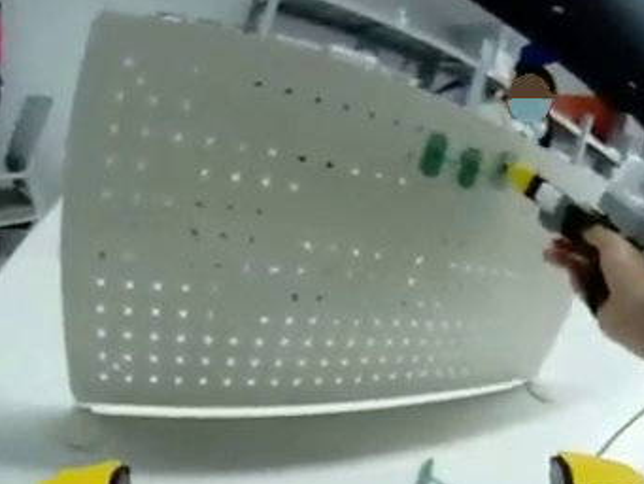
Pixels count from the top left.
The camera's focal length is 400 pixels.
Prompt: Give the depth of the spot at pixel 129,392 relative to the camera. Use inches.
Response: 13.8

Prompt: distance from camera to the spot at pixel 433,409 (inches)?
Response: 19.7

Prompt: The spot at pixel 507,299 — depth (inches)?
Response: 19.8

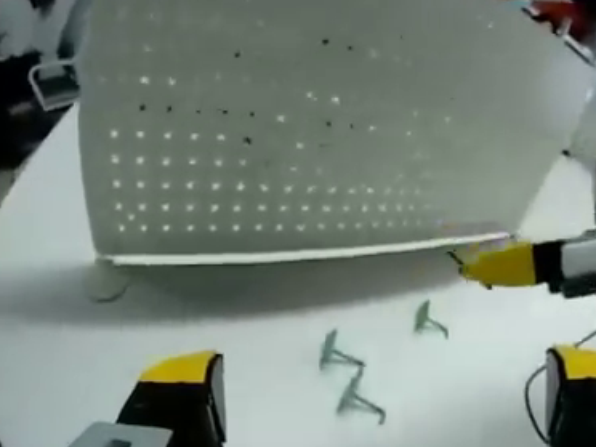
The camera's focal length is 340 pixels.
Prompt: Give the depth of the spot at pixel 510,414 relative to the camera. Use inches.
Response: 10.5

Prompt: distance from camera to the white table @ 233,332 (inches)?
Response: 12.7

Prompt: The spot at pixel 143,253 — depth (inches)?
Response: 14.1

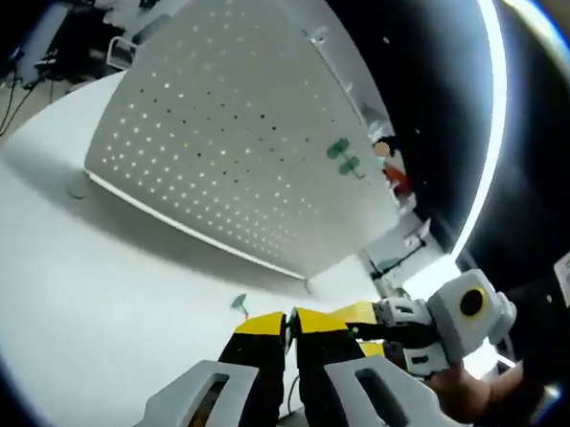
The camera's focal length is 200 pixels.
Prompt: Give the depth of the pegboard @ 221,154 relative to the camera. Use inches.
Response: 11.1

Prompt: distance from camera to the spot at pixel 129,276 (inches)?
Response: 8.5

Prompt: The spot at pixel 305,130 — depth (inches)?
Response: 11.4

